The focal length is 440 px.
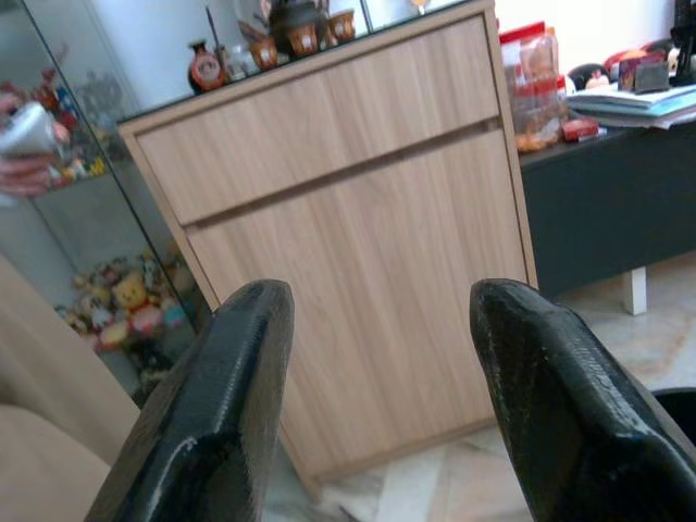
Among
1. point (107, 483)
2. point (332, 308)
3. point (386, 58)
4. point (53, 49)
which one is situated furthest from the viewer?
point (53, 49)

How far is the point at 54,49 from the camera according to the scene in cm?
101.0

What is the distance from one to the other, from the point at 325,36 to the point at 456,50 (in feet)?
0.681

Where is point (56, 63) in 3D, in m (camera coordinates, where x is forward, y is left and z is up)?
(0.994, 0.662, 0.443)

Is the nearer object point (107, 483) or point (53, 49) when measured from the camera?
point (107, 483)

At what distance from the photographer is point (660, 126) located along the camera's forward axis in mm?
865

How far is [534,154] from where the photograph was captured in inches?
37.32

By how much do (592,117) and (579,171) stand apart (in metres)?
0.201

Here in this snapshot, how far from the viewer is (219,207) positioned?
0.716 metres

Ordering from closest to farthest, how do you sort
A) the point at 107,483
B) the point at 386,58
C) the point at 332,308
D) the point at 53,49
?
1. the point at 107,483
2. the point at 386,58
3. the point at 332,308
4. the point at 53,49

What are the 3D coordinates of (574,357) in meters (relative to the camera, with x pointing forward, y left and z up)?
(0.063, -0.032, -0.014)

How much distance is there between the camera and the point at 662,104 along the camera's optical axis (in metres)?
0.865

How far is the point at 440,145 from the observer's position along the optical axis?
72.4 centimetres

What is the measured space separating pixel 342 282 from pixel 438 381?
314mm

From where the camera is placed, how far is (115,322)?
42.18 inches

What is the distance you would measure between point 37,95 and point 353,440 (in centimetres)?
105.8

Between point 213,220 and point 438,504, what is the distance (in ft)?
2.399

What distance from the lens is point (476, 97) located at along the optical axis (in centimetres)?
69.8

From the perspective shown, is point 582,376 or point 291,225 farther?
point 291,225

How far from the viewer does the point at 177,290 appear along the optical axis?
1059 mm

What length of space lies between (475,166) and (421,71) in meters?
0.182

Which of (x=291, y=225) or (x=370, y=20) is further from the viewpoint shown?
(x=370, y=20)

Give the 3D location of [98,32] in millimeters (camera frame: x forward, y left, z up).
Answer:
(1014, 579, 525)
